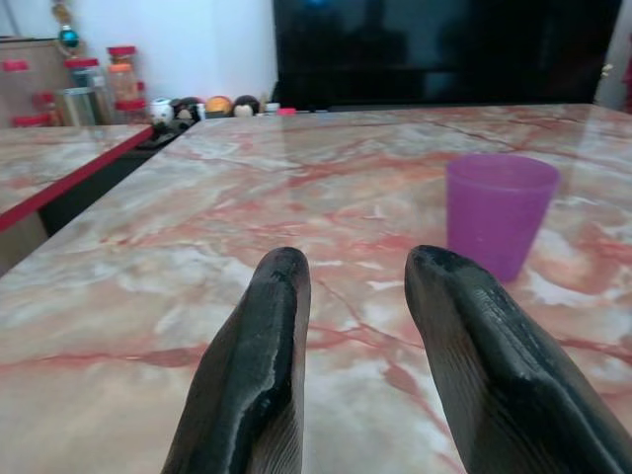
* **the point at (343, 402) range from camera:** 21.8 centimetres
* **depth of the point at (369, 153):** 60.6 centimetres
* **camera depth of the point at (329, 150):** 63.4 centimetres
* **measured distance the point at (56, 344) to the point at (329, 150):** 46.1 centimetres
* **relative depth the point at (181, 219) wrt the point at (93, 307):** 12.9 centimetres
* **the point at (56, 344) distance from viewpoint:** 27.3 centimetres
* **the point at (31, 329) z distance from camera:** 28.8 centimetres
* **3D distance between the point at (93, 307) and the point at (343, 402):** 20.7 centimetres
